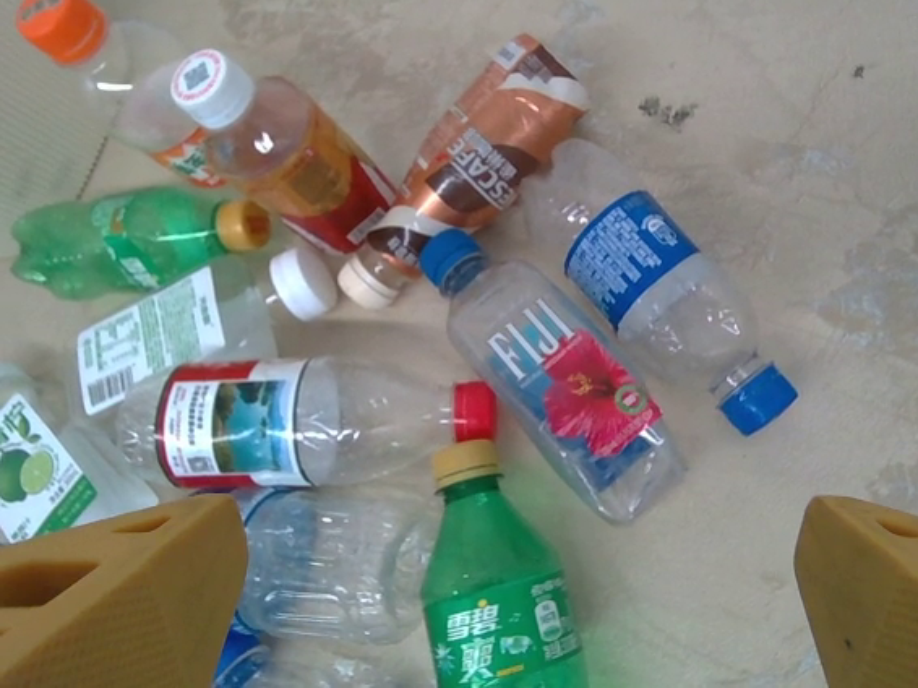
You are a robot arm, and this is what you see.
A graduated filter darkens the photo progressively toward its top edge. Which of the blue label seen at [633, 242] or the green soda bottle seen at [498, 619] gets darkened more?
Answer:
the blue label
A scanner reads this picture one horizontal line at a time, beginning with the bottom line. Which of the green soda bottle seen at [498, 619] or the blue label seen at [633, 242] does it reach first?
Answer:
the green soda bottle
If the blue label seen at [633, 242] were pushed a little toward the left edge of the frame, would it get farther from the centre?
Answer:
no
